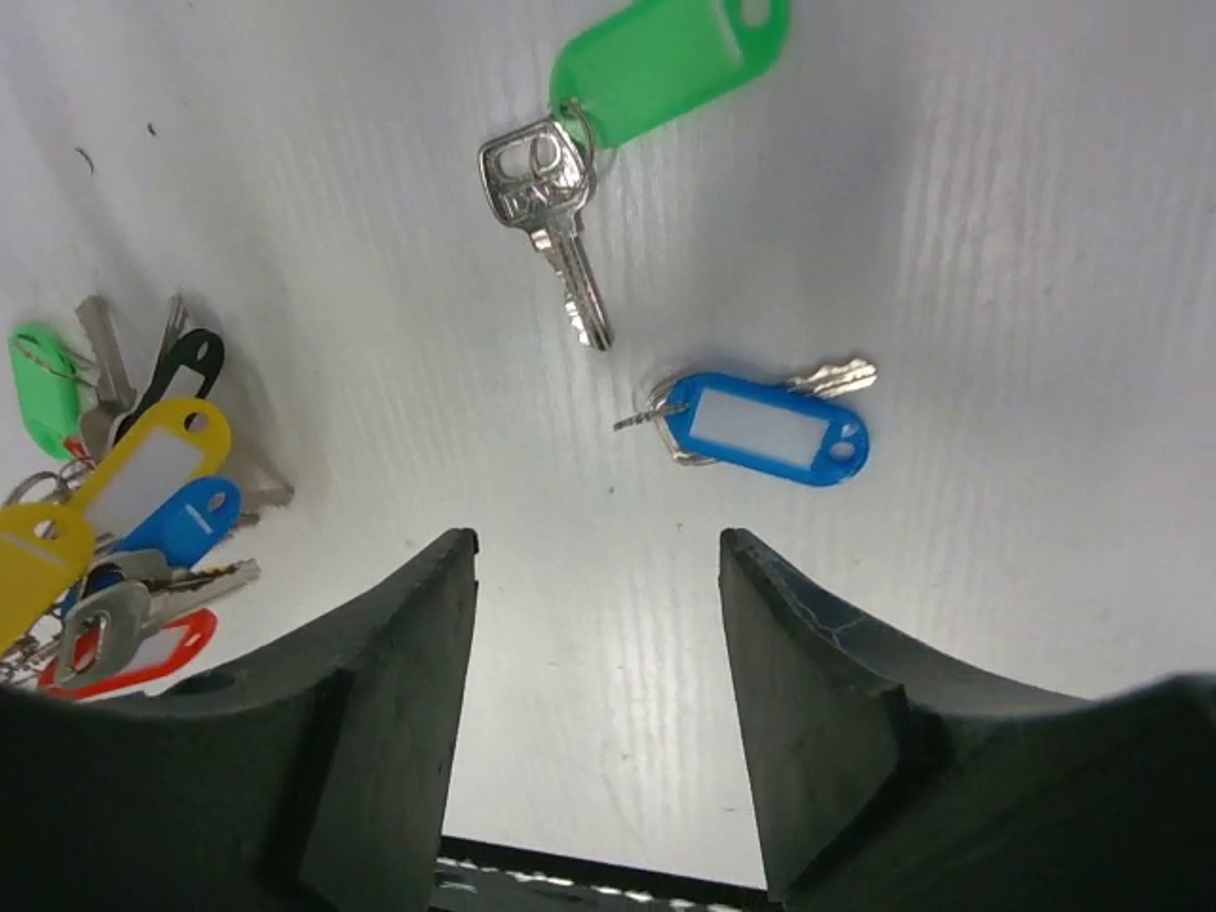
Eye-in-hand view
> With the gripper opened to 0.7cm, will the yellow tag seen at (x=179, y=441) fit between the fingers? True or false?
false
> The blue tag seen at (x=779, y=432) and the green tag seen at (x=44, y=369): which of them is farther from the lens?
green tag
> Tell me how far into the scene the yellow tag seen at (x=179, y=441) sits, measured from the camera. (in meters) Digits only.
0.185
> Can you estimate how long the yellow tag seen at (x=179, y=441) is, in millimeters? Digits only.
41
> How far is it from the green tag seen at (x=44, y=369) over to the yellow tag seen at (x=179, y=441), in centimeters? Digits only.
7.1
